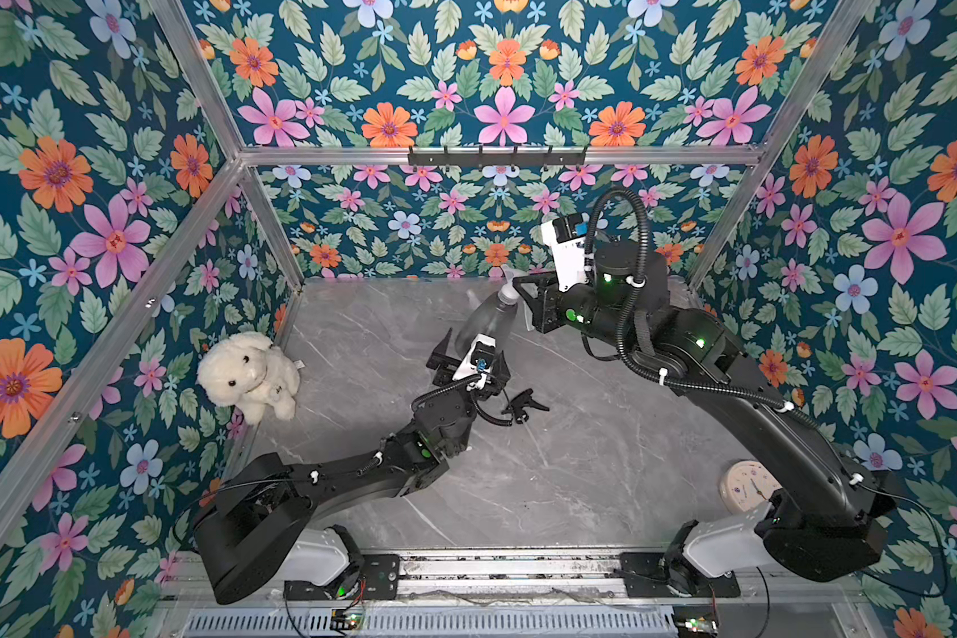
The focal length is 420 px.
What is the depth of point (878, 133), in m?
0.701
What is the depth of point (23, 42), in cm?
52.7
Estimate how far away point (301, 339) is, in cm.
110.6
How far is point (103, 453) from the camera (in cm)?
64.6
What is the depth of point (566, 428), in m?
0.941
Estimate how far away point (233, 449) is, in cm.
95.7
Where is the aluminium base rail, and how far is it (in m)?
(491, 577), 0.764 m
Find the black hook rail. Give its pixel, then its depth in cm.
(550, 159), 93.6 cm
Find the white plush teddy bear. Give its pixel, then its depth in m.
(245, 370), 0.835 m
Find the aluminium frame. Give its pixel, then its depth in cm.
(68, 398), 55.1 cm
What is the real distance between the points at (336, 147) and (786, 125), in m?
0.981
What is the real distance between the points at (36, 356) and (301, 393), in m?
0.498
